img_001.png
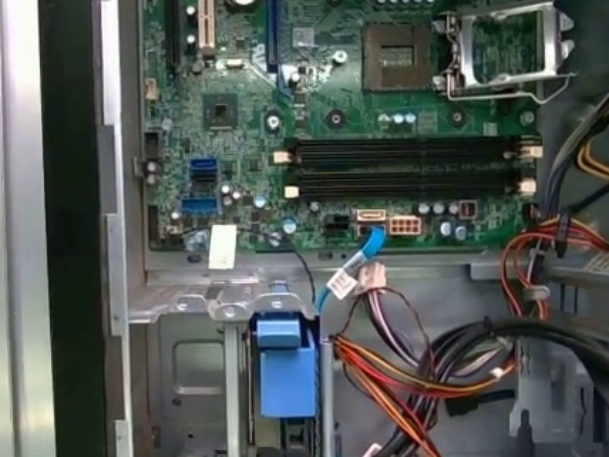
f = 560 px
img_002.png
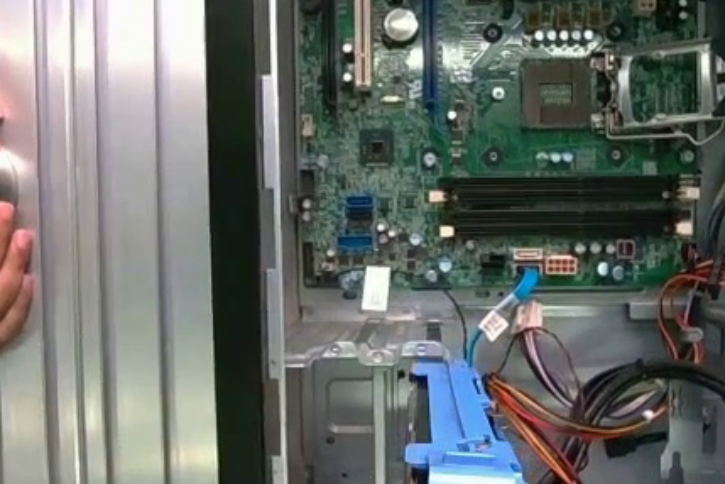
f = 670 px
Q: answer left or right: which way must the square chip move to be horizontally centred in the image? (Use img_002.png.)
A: Left.
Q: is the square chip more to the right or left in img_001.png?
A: Right.
